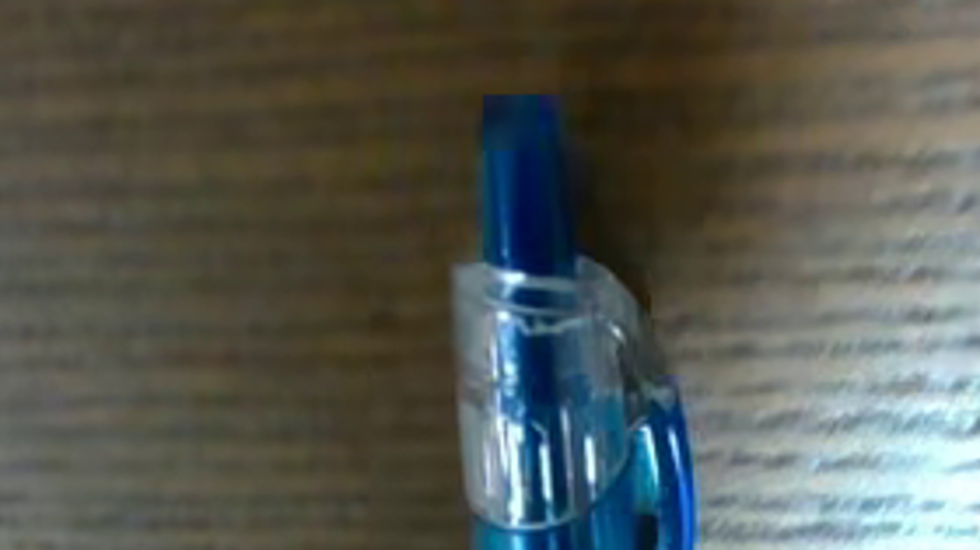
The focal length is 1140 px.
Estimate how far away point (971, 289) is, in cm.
8.1
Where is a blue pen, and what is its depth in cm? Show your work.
Pixel: (568, 401)
Edge pixels: (474, 538), (690, 515)
Size in pixels = sqrt((690 - 474)^2 + (538 - 515)^2) = 217 px
True size: about 1.6 cm
Distance = focal length * true size / size in pixels = 1140 * 1.6 / 217 = 8.4 cm
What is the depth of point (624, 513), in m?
0.083
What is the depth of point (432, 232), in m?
0.081
